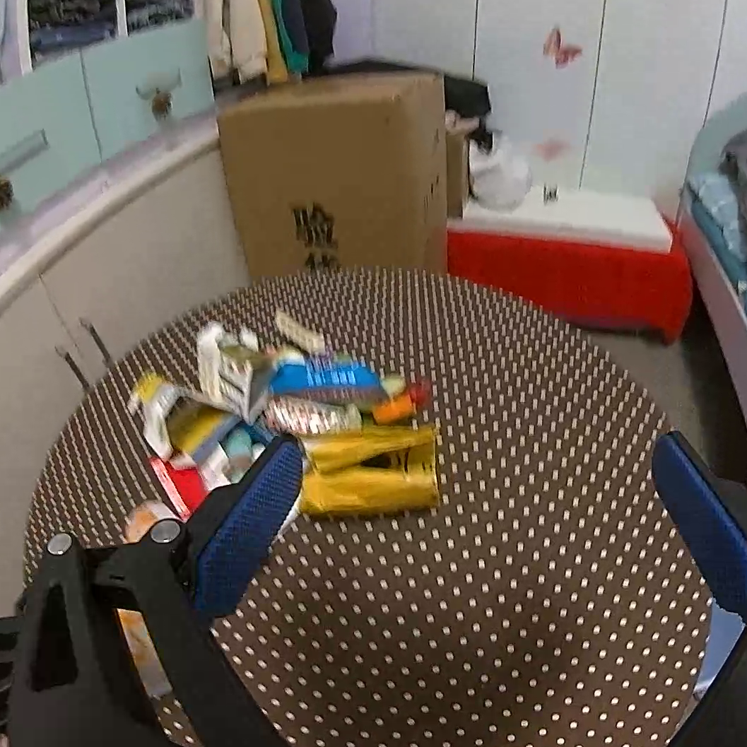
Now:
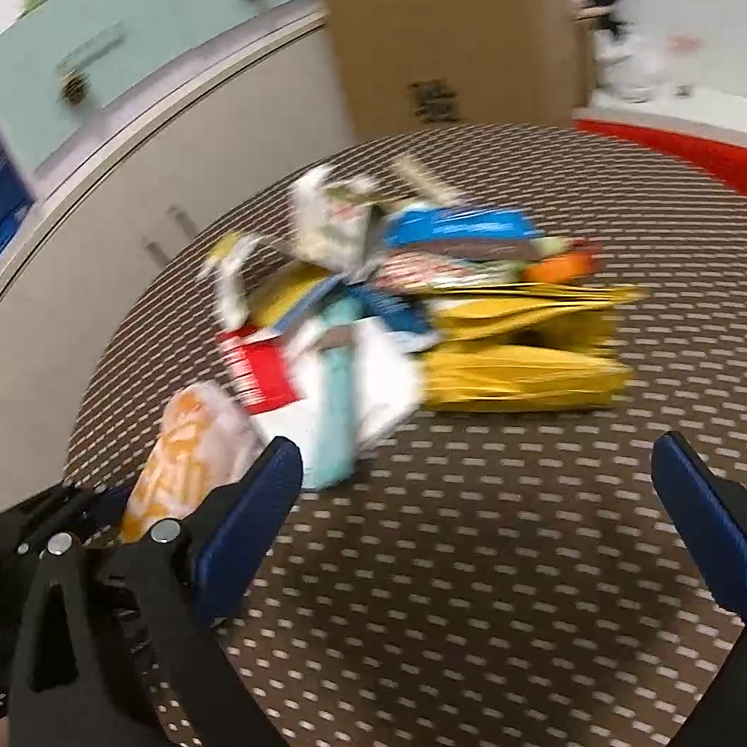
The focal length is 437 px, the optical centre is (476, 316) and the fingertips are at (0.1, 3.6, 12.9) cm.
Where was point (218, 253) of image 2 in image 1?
[143, 391]
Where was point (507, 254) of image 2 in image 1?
[360, 397]
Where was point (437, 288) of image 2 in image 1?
[307, 431]
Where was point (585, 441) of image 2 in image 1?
[423, 532]
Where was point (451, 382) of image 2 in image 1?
[319, 496]
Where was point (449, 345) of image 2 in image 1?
[316, 471]
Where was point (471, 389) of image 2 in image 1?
[332, 501]
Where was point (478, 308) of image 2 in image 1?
[333, 447]
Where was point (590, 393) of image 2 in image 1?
[416, 501]
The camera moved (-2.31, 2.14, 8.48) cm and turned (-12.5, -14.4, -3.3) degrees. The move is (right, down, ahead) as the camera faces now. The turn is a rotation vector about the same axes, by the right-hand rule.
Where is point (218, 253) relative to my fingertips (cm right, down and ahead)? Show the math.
Same point in image 1: (143, 391)
Lens distortion: too large to triangulate
Depth by eye ≈ 23.7 cm
Right of the camera ≈ -16.2 cm
Down from the camera ≈ -3.9 cm
Offset = (right, down, depth) - fingertips = (-16.2, -3.9, 23.7) - (0.1, 3.6, 12.9) = (-16.3, -7.5, 10.8) cm
Is that point where the fingertips would close? no
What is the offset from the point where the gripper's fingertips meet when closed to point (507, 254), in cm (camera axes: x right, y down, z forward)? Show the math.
Same point in image 1: (360, 397)
Lens distortion: too large to triangulate
Depth by eye ≈ 23.1 cm
Right of the camera = (x - centre x) * depth / focal length = (507 - 476) * 23.1 / 437 = 1.6 cm
Down from the camera = (y - centre y) * depth / focal length = (254 - 316) * 23.1 / 437 = -3.3 cm
Offset = (right, down, depth) - fingertips = (1.6, -3.3, 23.1) - (0.1, 3.6, 12.9) = (1.5, -6.9, 10.2) cm
Is that point where the fingertips would close? no
